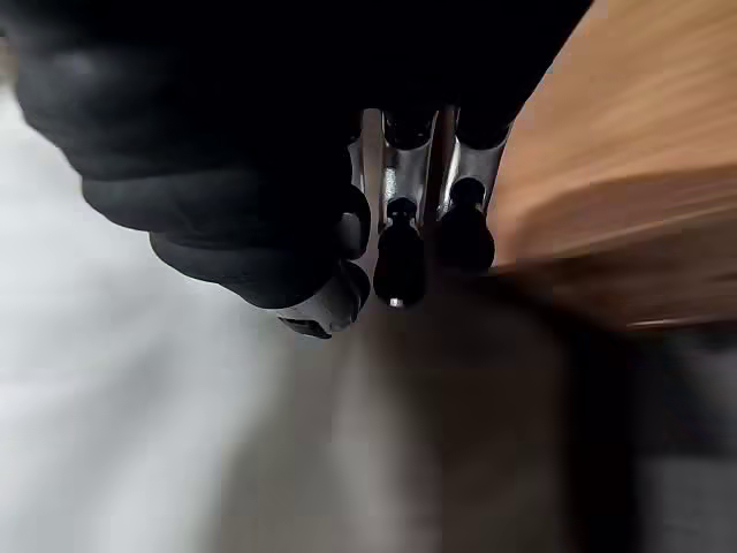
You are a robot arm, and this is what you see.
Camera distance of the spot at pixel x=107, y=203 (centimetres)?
Maybe 5.9 cm.
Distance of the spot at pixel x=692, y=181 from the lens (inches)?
I'd say 5.1 in.
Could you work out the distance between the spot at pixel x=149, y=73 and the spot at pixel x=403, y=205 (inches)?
Just about 4.0 in.
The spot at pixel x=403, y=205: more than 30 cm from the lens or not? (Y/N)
N
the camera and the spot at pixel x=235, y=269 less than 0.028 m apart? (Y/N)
N
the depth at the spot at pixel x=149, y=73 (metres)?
Somewhere near 0.040 m.
